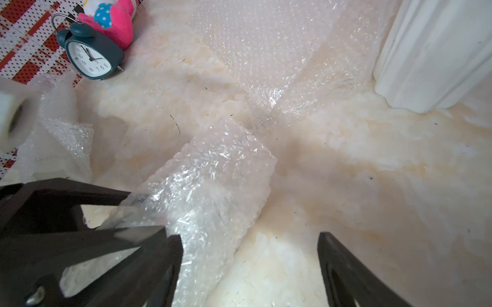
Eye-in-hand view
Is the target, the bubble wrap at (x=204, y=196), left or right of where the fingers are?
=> left
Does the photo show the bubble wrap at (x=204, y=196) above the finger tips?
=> yep
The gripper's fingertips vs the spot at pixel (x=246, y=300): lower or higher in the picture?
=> higher
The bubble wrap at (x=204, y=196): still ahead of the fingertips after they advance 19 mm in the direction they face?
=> yep
